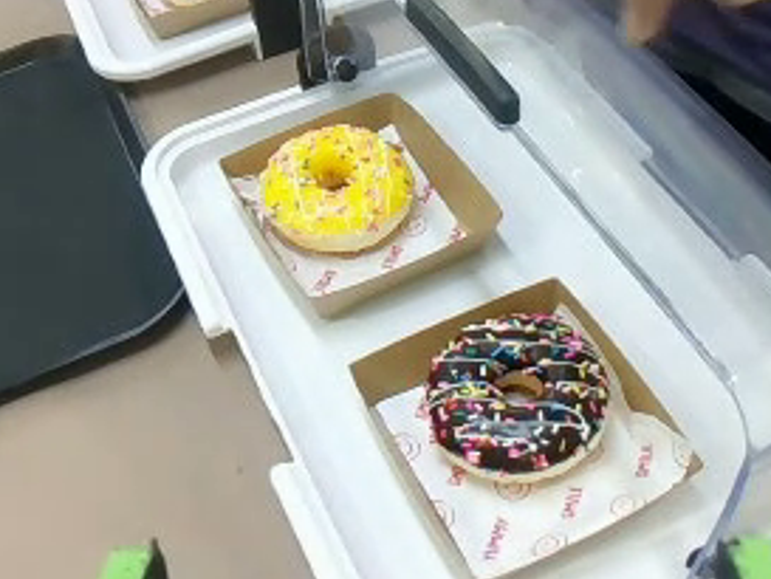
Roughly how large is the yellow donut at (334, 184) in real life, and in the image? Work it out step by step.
True size ≈ 9.5 cm
Edge pixels: (261, 189), (413, 189)
Size in the image = 413 - 261 = 152 px
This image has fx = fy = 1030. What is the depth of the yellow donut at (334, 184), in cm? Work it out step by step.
Depth = focal length · true size / size in the image = 1030 · 9.5 / 152 = 64.4 cm
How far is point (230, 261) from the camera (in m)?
0.629
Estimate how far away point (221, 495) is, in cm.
52.6
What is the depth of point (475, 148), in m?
0.662
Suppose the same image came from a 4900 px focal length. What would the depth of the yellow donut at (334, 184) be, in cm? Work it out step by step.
Depth = focal length · true size / size in the image = 4900 · 9.5 / 152 = 306.2 cm
